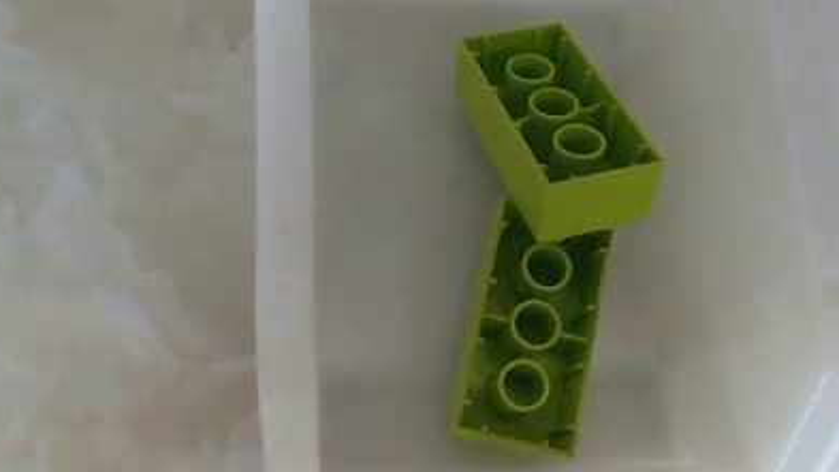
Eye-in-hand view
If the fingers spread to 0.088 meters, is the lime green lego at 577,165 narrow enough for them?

Yes.

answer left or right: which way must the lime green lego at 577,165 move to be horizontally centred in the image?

Left.

